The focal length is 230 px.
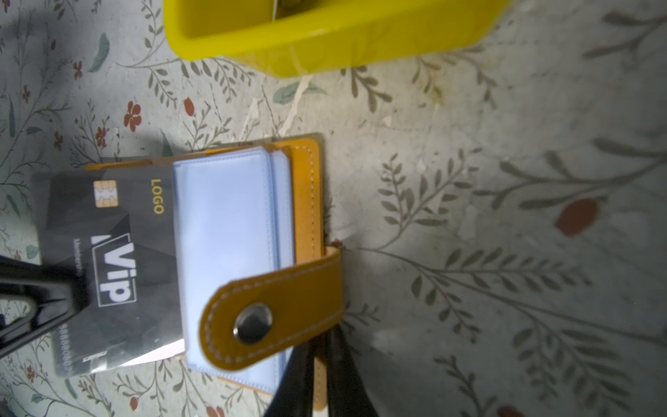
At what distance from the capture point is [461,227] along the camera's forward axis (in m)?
0.08

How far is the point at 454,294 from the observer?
0.08m

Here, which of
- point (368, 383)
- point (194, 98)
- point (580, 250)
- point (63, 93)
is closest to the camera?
point (580, 250)

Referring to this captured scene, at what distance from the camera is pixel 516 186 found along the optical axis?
0.07 metres

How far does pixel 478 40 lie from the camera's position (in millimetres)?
70

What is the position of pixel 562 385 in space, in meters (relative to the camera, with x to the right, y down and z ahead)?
(0.070, 0.049, 0.068)

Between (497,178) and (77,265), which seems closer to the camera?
(497,178)

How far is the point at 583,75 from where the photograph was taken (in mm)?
63

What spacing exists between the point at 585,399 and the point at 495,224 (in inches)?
2.01

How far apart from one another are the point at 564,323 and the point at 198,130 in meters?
0.16

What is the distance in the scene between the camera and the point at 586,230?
0.06 meters

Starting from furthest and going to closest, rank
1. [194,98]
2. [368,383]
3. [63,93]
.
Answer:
1. [63,93]
2. [194,98]
3. [368,383]

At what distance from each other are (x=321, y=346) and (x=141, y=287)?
0.09 metres

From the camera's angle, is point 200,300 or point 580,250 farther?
point 200,300

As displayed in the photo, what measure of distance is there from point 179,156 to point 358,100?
0.09m

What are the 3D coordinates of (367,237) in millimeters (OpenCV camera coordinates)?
(17, 12, 88)

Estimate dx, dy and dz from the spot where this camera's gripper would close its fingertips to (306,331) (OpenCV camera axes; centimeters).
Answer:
(-0.4, -1.6, -2.7)

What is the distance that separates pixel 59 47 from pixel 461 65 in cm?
25.9

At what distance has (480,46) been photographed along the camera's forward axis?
0.233 ft

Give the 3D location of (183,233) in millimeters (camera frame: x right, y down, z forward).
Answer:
(-66, 13, 111)

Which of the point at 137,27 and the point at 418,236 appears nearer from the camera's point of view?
the point at 418,236

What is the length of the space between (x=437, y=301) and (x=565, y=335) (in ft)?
0.11

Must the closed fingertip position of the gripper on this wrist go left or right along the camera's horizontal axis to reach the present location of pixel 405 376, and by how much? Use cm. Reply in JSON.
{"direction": "right", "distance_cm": 3.2}

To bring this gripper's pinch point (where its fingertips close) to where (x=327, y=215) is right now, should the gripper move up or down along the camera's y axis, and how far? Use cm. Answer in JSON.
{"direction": "up", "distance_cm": 4.6}

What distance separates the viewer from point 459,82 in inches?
2.90

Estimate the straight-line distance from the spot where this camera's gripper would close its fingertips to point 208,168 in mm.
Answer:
82

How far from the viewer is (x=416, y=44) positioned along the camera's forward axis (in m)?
0.07
